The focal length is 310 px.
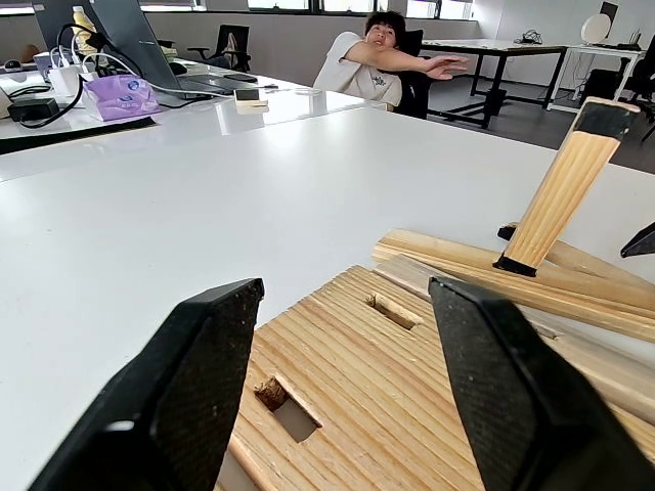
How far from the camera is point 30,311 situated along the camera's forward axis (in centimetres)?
23.0

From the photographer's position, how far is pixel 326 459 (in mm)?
126

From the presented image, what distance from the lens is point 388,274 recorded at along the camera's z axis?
234 millimetres

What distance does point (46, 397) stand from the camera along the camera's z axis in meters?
0.177

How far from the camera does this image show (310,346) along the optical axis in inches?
6.87

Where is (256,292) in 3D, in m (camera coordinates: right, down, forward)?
(-0.025, 0.009, 0.099)

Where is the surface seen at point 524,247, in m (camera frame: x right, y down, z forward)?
(0.144, -0.014, 0.237)

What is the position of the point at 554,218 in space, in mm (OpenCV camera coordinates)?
(154, -33, 219)

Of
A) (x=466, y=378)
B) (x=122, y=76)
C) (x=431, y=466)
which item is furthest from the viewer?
(x=122, y=76)

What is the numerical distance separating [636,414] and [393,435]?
0.129 m

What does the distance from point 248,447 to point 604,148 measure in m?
0.260

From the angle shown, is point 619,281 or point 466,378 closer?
point 466,378

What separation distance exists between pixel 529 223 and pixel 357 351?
164 millimetres

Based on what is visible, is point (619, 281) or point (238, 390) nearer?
point (238, 390)

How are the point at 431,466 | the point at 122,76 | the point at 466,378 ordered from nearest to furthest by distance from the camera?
the point at 466,378 < the point at 431,466 < the point at 122,76

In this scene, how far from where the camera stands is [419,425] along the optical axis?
5.52 inches

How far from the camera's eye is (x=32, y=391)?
7.07 inches

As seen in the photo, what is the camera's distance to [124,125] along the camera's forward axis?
2.053 feet

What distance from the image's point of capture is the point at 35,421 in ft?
0.546

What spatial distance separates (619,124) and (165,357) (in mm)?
258

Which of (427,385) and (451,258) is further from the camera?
(451,258)

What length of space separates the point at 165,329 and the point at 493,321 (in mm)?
68

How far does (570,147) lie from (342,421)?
22.0 centimetres
